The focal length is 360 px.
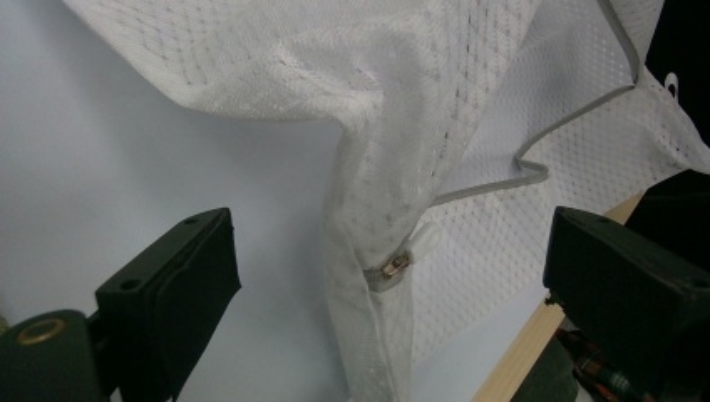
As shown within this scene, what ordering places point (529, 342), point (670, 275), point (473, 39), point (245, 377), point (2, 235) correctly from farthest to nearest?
point (529, 342)
point (245, 377)
point (2, 235)
point (473, 39)
point (670, 275)

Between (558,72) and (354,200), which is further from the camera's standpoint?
(558,72)

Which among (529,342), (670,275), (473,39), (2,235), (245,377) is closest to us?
(670,275)

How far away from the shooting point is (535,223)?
268 mm

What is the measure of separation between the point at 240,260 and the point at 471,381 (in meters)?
0.163

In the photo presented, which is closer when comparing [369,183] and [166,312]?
[166,312]

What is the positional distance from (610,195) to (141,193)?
33.6 cm

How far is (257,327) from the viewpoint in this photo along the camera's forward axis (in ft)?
0.562

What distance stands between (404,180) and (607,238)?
0.055m

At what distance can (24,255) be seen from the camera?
13.5 cm

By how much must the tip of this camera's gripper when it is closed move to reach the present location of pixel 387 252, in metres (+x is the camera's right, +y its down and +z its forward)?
(0.002, 0.011, 0.016)

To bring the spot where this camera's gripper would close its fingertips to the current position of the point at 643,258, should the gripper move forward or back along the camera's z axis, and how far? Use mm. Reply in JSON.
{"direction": "back", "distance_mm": 48}

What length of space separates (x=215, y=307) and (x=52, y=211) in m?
0.105

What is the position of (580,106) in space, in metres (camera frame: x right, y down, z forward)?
(0.193, -0.081, 0.309)

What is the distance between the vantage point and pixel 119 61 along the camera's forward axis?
0.160 meters

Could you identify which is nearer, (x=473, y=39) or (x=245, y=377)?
(x=473, y=39)

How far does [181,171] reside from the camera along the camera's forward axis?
165 mm

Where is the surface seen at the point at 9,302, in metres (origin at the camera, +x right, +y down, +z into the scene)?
(-0.126, 0.037, 0.131)

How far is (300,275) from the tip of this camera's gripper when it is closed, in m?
0.086

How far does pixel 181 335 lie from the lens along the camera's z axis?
6.8 cm

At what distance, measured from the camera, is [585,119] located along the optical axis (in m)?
0.304

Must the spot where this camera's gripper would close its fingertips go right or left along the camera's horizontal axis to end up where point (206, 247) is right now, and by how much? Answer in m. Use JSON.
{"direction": "left", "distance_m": 0.042}

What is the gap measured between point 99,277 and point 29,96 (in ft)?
0.252

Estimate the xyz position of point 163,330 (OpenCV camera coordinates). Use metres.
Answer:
(-0.033, 0.022, 0.062)

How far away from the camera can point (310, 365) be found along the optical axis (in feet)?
0.591

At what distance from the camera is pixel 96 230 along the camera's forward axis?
0.147m

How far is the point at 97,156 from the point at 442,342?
7.95 inches
